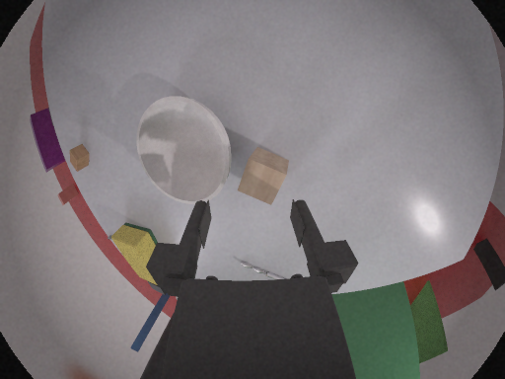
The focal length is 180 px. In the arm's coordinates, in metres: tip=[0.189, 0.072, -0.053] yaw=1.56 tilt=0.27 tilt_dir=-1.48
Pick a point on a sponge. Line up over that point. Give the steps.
Sponge: at (136, 248)
Spot straight below the gripper: (258, 190)
Gap right in the picture ~ -0.160 m
Gap up in the picture ~ -0.095 m
Picture right, in the arm's axes = (cos(yaw), sin(yaw)) = (cos(1.56), sin(1.56)) = (0.011, 1.000)
Picture up, in the arm's axes = (-sin(yaw), cos(yaw)) = (-1.000, 0.011)
Move = gap right * picture right + gap up * picture up = -0.160 * (0.011, 1.000) + (-0.095) * (-1.000, 0.011) = (0.093, -0.161) m
New position = tip + move = (0.189, 0.072) + (0.093, -0.161) = (0.282, -0.089) m
Distance to move = sqrt(0.093**2 + (-0.161)**2) = 0.186 m
Lined up to begin with (within 0.02 m)? 0.186 >= 0.02, so no
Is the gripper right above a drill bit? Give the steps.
Drill bit: at (261, 270)
Spot straight below the gripper: (258, 190)
Gap right in the picture ~ 0.007 m
Gap up in the picture ~ -0.113 m
Picture right, in the arm's axes = (cos(yaw), sin(yaw)) = (cos(1.56), sin(1.56)) = (0.011, 1.000)
Picture up, in the arm's axes = (-sin(yaw), cos(yaw)) = (-1.000, 0.011)
Move = gap right * picture right + gap up * picture up = 0.007 * (0.011, 1.000) + (-0.113) * (-1.000, 0.011) = (0.113, 0.006) m
New position = tip + move = (0.189, 0.072) + (0.113, 0.006) = (0.302, 0.078) m
Distance to move = sqrt(0.113**2 + 0.006**2) = 0.113 m
Lined up (within 0.02 m)? 0.113 >= 0.02, so no
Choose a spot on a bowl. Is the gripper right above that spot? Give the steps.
Bowl: at (183, 149)
Spot straight below the gripper: (258, 190)
Gap right in the picture ~ -0.067 m
Gap up in the picture ~ 0.034 m
Picture right, in the arm's axes = (cos(yaw), sin(yaw)) = (cos(1.56), sin(1.56)) = (0.011, 1.000)
Picture up, in the arm's axes = (-sin(yaw), cos(yaw)) = (-1.000, 0.011)
Move = gap right * picture right + gap up * picture up = -0.067 * (0.011, 1.000) + 0.034 * (-1.000, 0.011) = (-0.035, -0.067) m
New position = tip + move = (0.189, 0.072) + (-0.035, -0.067) = (0.154, 0.005) m
Distance to move = sqrt((-0.035)**2 + (-0.067)**2) = 0.076 m
Lined up (within 0.02 m)? 0.076 >= 0.02, so no
